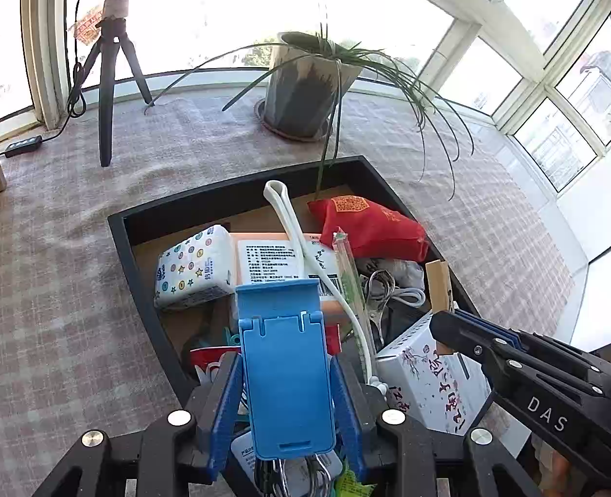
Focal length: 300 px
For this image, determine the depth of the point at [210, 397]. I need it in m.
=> About 0.082 m.
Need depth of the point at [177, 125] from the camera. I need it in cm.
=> About 38.5 cm.
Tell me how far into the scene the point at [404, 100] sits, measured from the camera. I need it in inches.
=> About 29.5 in.
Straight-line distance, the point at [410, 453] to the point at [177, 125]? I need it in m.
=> About 0.454 m.
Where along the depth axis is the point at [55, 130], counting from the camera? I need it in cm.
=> About 31.1 cm.
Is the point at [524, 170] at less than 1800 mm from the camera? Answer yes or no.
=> Yes.
